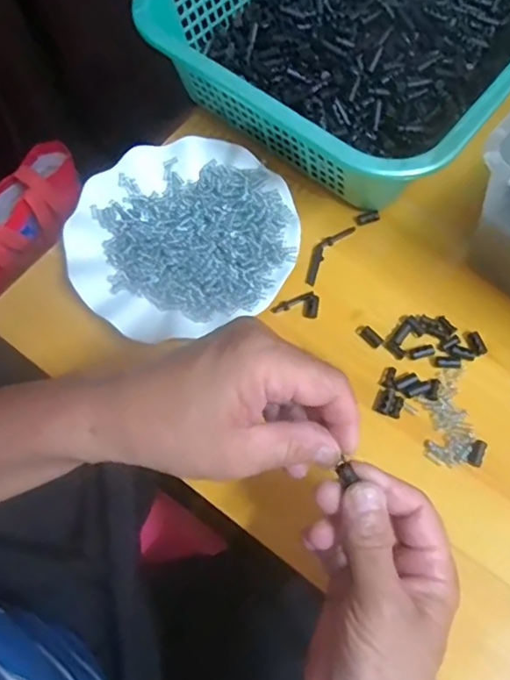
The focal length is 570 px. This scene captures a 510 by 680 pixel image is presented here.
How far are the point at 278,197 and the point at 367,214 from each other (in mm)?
80

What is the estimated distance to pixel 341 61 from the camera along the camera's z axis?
1.577 feet

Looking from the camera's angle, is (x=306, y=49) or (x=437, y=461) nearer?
(x=437, y=461)

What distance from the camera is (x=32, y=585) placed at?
458mm

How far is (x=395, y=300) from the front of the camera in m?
0.454

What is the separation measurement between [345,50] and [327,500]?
390mm

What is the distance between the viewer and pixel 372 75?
0.474 meters

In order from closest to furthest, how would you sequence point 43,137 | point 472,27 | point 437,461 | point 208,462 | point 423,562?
point 208,462 < point 423,562 < point 437,461 < point 472,27 < point 43,137

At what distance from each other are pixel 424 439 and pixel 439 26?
0.373 m

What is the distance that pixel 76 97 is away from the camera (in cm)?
88.1

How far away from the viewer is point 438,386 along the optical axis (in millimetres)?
425

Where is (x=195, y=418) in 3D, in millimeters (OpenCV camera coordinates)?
(-27, 36, 265)

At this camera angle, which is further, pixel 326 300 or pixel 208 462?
pixel 326 300

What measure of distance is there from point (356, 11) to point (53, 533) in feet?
1.725

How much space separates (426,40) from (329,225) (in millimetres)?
192

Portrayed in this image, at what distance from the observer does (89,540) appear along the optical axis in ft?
1.552

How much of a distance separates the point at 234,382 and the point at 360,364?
0.640 feet

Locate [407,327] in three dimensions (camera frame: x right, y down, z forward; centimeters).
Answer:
(12.2, -1.0, 44.4)

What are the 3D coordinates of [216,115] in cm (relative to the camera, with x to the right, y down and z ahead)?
(-3.6, -20.9, 51.4)

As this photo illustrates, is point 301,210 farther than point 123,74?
No

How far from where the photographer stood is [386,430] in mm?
418

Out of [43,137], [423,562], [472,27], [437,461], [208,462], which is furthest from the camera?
[43,137]

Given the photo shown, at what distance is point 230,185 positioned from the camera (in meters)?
0.476
